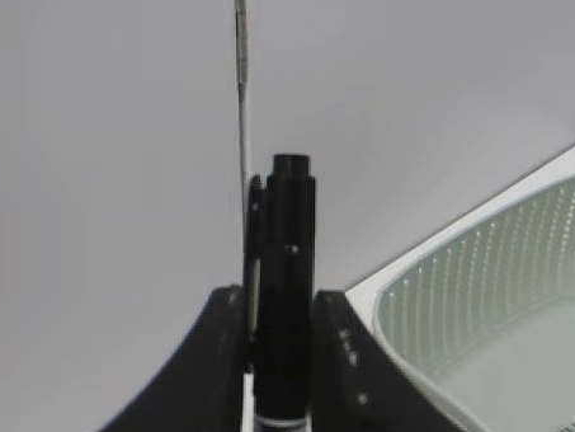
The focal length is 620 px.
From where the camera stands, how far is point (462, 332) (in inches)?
14.03

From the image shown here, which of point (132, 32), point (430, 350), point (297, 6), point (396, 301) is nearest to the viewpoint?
point (132, 32)

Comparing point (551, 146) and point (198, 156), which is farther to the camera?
point (551, 146)

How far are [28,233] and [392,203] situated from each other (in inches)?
9.32

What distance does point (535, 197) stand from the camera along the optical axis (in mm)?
346

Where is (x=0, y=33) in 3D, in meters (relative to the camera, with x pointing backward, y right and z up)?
(-0.193, -0.091, 0.058)

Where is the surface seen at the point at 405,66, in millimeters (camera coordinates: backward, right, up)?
(-342, 65, 82)

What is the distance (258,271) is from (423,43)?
258 millimetres

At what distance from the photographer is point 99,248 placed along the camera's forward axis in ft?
0.86

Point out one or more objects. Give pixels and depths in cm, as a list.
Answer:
- pen (283, 308): 12.0 cm

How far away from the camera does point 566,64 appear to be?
473 mm

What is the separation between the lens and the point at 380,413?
0.260 ft

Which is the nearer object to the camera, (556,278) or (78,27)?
(78,27)

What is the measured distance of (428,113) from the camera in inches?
14.99

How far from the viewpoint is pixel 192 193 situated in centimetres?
28.3

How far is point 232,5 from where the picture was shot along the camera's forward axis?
24.7 cm

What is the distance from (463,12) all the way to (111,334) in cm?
25.7

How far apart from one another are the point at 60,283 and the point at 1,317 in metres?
0.03
